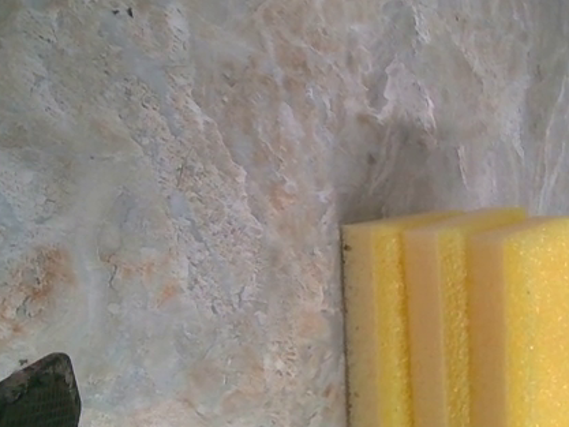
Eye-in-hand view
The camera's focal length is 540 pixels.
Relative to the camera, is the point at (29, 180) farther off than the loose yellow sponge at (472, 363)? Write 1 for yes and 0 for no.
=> 0
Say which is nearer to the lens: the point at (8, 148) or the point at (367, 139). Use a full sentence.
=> Between the point at (8, 148) and the point at (367, 139), the one closer to the camera is the point at (8, 148).
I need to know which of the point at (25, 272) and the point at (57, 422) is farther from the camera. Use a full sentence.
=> Out of the point at (25, 272) and the point at (57, 422), the one further from the camera is the point at (25, 272).
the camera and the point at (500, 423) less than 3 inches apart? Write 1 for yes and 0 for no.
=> 0
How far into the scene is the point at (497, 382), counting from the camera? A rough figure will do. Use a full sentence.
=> The depth of the point at (497, 382) is 7 inches.
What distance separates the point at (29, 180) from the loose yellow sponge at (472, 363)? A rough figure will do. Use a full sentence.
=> distance from the point at (29, 180) to the loose yellow sponge at (472, 363) is roughly 6 inches
